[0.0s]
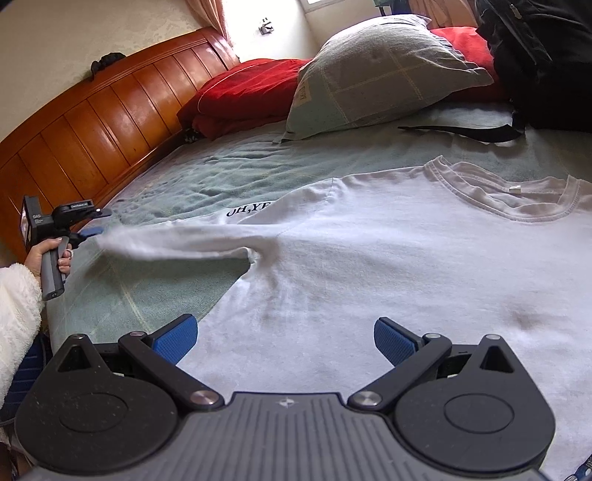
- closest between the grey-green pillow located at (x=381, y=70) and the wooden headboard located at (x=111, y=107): The grey-green pillow.
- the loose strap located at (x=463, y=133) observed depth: 31.8 centimetres.
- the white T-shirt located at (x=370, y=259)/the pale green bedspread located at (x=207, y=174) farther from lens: The pale green bedspread.
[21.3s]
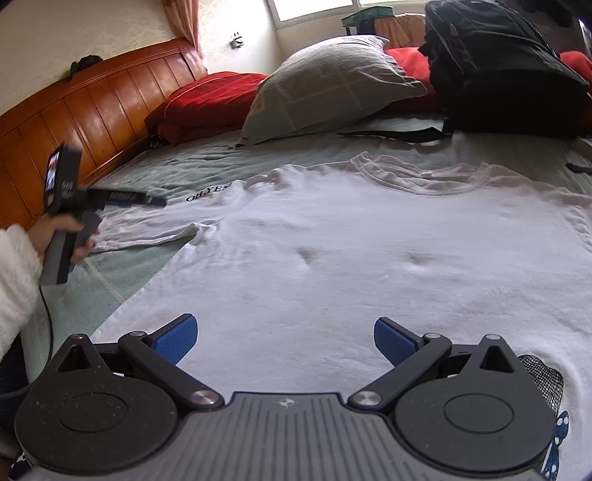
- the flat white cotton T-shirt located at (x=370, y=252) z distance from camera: 22.4 centimetres.
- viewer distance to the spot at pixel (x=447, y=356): 7.6 centimetres.
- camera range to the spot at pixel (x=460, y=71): 30.9 centimetres.
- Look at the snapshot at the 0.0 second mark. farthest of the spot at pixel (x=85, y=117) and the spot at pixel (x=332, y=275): The spot at pixel (x=85, y=117).
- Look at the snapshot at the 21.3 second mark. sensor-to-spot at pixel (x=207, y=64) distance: 151.0 centimetres.
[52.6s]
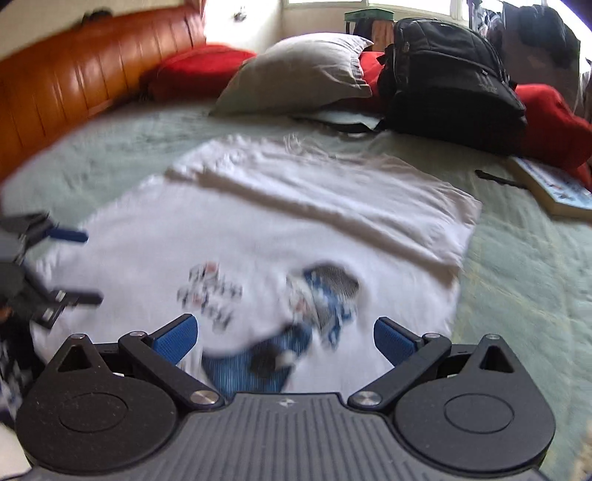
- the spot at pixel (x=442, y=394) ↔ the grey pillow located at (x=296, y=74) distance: 73.9 centimetres.
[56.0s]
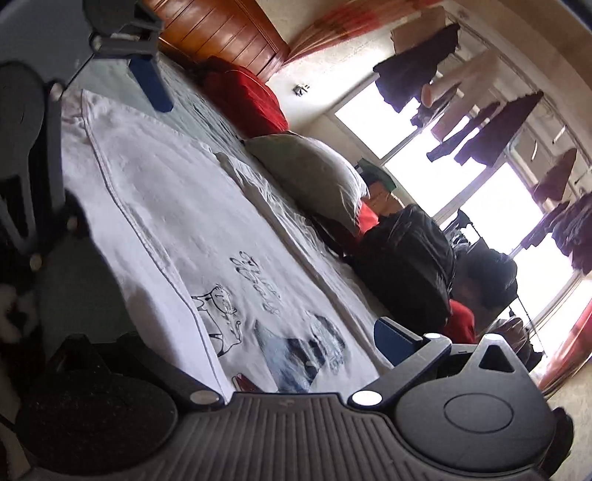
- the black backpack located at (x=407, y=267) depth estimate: 65.6 centimetres.
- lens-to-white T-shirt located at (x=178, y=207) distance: 23.3 centimetres.
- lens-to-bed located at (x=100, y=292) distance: 12.6 centimetres.
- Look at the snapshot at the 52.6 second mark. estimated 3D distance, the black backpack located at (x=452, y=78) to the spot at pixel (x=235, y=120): 51.5 centimetres.
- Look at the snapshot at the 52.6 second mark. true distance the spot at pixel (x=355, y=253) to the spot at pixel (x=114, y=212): 33.5 centimetres.
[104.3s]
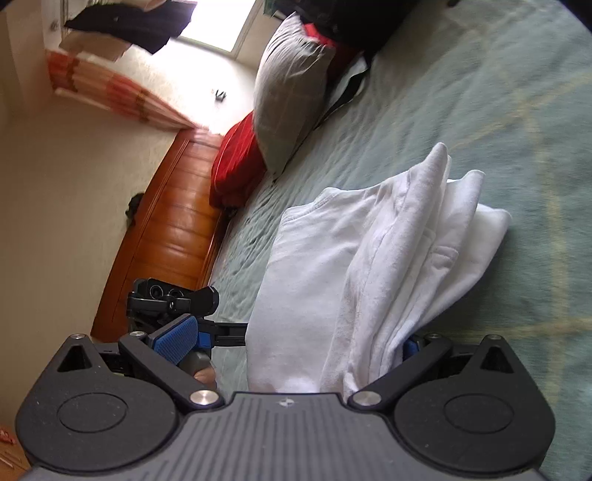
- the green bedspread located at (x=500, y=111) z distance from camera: 14.4 centimetres.
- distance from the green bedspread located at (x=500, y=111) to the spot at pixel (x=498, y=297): 14.6 centimetres.
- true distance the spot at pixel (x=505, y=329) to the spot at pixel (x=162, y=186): 172.4 centimetres.
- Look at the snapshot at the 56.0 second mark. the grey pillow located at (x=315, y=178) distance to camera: 80.7 centimetres.
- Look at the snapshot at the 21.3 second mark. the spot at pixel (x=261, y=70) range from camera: 197.3 centimetres.
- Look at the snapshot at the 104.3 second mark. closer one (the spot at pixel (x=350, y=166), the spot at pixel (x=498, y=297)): The spot at pixel (x=498, y=297).
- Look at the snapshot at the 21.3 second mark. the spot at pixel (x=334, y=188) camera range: 33.1 centimetres.
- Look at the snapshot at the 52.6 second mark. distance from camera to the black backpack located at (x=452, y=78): 37.9 centimetres.
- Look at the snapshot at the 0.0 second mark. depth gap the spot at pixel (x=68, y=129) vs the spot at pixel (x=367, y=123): 29.4 centimetres.
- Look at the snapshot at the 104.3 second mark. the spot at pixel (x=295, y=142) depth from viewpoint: 70.8 centimetres.
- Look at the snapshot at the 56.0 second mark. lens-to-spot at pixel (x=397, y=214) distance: 80.1 centimetres.
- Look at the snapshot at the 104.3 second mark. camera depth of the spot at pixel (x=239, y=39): 199.1 centimetres.
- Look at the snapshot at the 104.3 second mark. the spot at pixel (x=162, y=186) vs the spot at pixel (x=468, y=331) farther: The spot at pixel (x=162, y=186).
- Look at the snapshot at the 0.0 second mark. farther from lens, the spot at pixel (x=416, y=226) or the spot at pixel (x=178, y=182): The spot at pixel (x=178, y=182).
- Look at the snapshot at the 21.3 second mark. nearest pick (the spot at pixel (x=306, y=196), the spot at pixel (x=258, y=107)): The spot at pixel (x=306, y=196).
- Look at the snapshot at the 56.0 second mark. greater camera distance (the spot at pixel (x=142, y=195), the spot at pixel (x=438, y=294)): The spot at pixel (x=438, y=294).
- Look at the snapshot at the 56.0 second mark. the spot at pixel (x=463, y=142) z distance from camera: 166.4 centimetres.
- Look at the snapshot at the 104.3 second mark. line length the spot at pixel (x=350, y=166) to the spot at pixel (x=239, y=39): 254.5 centimetres.
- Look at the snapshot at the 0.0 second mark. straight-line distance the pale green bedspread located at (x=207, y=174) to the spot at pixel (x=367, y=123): 36.0 centimetres.
